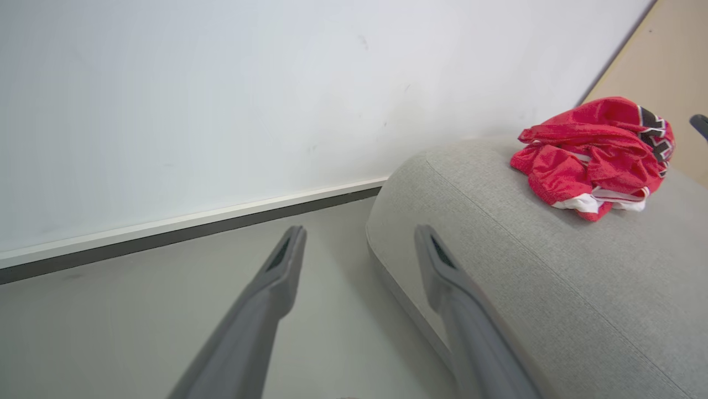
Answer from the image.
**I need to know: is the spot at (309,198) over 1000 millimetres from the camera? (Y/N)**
N

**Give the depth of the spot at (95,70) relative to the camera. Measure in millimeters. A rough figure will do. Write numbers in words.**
three hundred thirty-nine millimetres

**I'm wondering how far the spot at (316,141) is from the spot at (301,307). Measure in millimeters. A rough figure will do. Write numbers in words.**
three hundred sixty-four millimetres

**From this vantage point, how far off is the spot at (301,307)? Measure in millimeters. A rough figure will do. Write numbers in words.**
five hundred fifty-four millimetres

